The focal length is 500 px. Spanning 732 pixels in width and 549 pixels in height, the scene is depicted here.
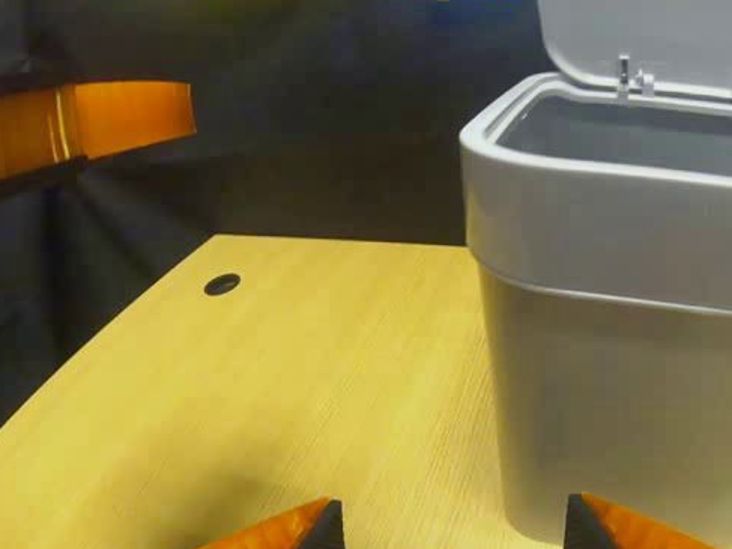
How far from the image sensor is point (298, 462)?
0.31 m

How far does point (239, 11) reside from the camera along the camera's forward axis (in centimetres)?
47.8

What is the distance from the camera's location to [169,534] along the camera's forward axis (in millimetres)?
266

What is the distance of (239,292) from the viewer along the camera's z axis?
20.58 inches

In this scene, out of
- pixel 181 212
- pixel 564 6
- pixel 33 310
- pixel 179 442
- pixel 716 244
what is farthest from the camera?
pixel 33 310

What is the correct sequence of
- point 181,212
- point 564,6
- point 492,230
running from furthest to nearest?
point 181,212 → point 564,6 → point 492,230

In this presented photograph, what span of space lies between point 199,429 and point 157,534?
0.342 feet

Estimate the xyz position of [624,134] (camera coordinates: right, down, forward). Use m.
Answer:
(0.139, -0.094, 0.240)

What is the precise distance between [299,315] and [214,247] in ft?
0.78

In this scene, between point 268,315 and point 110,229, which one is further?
point 110,229

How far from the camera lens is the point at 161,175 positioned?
2.131ft

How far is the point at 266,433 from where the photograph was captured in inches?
13.38

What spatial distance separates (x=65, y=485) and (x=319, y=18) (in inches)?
21.28

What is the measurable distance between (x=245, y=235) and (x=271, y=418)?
36.7cm

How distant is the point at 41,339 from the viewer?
0.88 meters

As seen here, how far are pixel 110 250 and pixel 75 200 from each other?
0.12m

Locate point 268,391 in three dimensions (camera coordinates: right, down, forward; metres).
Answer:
(-0.079, 0.102, 0.379)

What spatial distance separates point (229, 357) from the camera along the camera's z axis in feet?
1.40

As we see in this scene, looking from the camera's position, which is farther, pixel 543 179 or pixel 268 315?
pixel 268 315

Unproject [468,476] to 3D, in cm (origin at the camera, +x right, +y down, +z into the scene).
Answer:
(6.3, 14.3, 28.4)

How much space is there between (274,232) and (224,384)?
293 millimetres

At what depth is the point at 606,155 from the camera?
9.98 inches

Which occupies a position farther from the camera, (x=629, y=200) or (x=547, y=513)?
(x=547, y=513)
